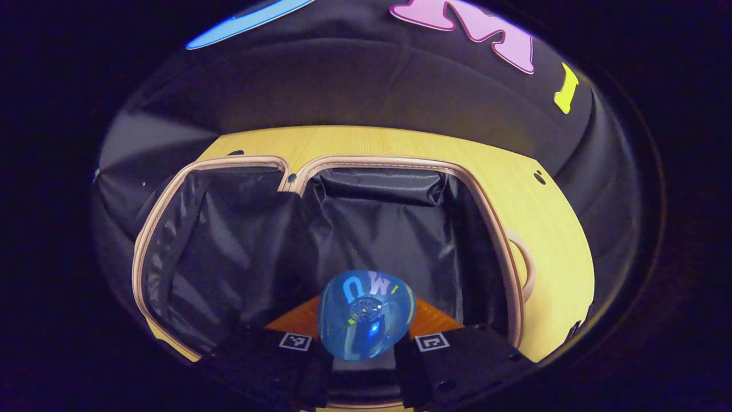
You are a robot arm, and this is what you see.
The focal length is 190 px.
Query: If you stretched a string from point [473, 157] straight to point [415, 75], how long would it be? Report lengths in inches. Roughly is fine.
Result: about 11 in
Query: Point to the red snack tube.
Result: no red snack tube in view
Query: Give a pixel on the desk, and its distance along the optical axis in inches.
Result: [401, 143], 15 in
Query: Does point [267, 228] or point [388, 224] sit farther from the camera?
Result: point [388, 224]
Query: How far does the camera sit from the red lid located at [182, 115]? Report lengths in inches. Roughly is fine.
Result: not found
